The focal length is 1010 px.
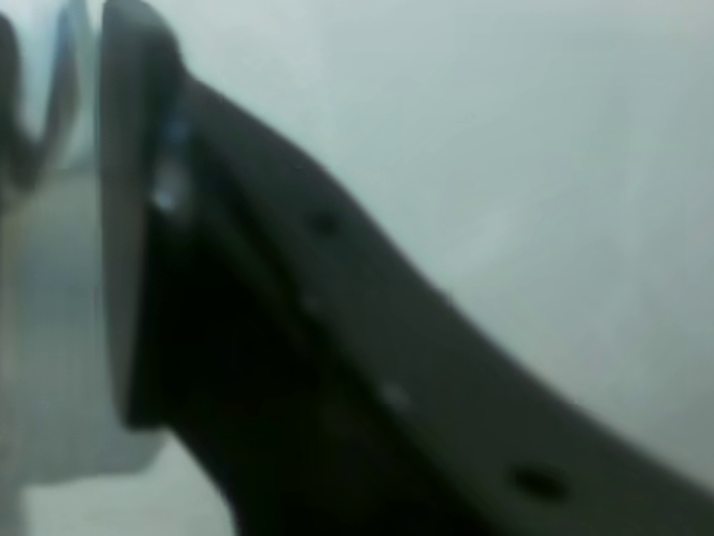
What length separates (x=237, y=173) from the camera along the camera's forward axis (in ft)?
0.282

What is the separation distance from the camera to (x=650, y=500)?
0.210 feet

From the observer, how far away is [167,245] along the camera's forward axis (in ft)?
0.286

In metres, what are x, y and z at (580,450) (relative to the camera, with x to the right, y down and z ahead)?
(0.012, 0.010, 0.067)

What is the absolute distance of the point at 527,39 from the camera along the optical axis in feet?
0.478

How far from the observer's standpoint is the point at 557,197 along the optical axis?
0.164m

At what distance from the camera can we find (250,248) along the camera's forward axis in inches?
3.18

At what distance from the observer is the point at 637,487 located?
6.5cm

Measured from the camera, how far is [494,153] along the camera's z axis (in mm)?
155

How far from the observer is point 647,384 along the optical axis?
0.200 meters

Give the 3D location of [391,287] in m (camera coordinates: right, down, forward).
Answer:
(0.002, 0.001, 0.078)
